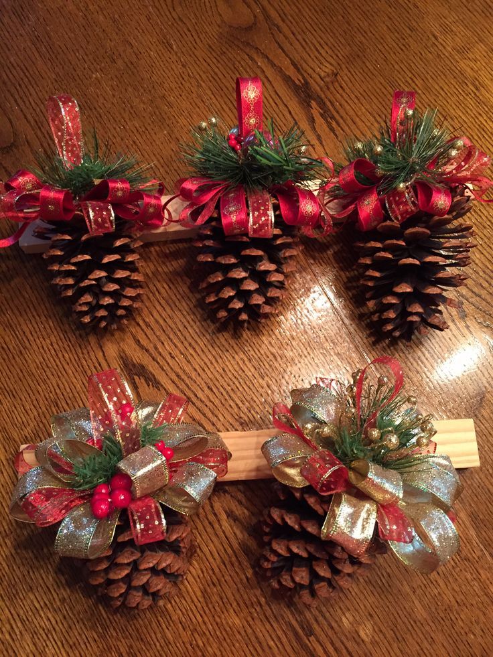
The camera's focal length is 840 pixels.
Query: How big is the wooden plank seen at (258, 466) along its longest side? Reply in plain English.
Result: The longest visible dimension of the wooden plank seen at (258, 466) is 38.3 cm.
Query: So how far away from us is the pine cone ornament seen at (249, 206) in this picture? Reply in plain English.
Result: Measured from the camera, the pine cone ornament seen at (249, 206) is 70.3 cm away.
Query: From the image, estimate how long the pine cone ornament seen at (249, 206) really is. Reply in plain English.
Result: The longest visible dimension of the pine cone ornament seen at (249, 206) is 21.1 cm.
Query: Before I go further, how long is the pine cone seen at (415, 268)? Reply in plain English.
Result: The true length of the pine cone seen at (415, 268), not its pixel size, is 14.1 cm.
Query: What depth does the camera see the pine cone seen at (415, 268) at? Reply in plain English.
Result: From the lens, the pine cone seen at (415, 268) is about 71.9 cm away.
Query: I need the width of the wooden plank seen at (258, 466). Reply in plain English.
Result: The estimated width of the wooden plank seen at (258, 466) is 4.1 cm.
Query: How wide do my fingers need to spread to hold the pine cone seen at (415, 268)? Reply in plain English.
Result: The physical width of the pine cone seen at (415, 268) comes out to 9.6 cm.
